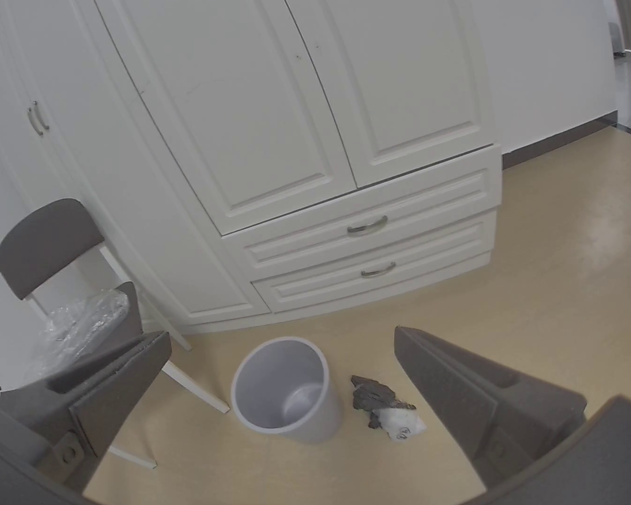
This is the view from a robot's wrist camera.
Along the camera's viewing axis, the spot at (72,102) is 37.4 centimetres out.
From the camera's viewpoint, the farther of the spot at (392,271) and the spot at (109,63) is the spot at (392,271).
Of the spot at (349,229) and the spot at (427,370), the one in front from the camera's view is the spot at (427,370).
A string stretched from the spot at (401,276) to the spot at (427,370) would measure 75.0 centimetres.
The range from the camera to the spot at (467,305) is 73.1 centimetres.
